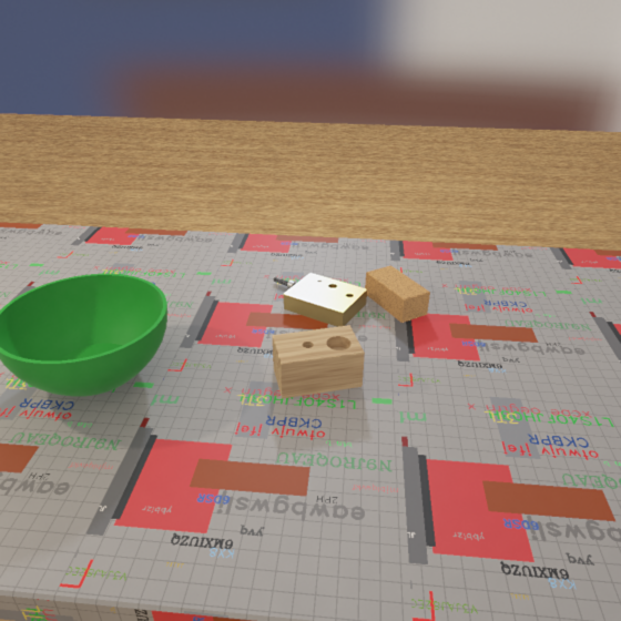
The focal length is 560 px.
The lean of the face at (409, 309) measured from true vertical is 0 degrees.
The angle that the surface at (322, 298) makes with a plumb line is 89 degrees.
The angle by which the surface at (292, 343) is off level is 0 degrees.
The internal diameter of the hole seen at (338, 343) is 2.1 cm.
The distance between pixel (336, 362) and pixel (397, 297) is 13.1 cm.
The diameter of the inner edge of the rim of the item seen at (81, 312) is 12.9 cm.
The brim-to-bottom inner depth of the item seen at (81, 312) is 5.5 cm.
